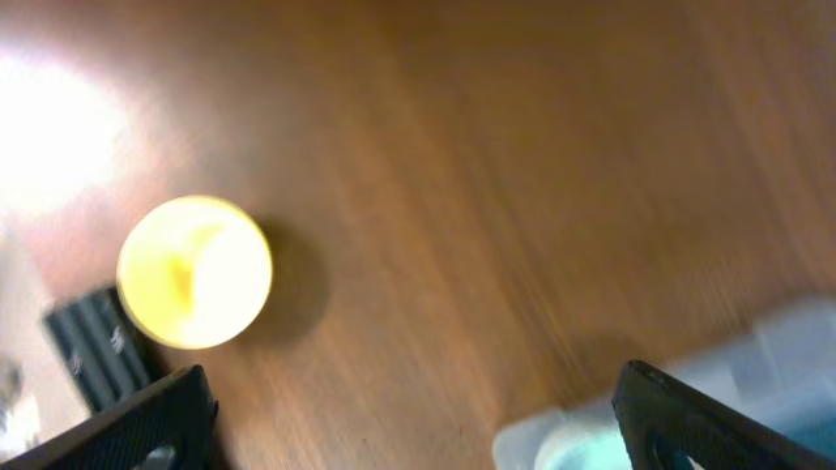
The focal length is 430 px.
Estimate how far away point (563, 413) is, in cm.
40.1
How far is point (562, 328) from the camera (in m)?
0.40
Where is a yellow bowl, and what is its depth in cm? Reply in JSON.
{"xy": [196, 265], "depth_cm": 38.5}
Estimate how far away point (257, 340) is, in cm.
39.0
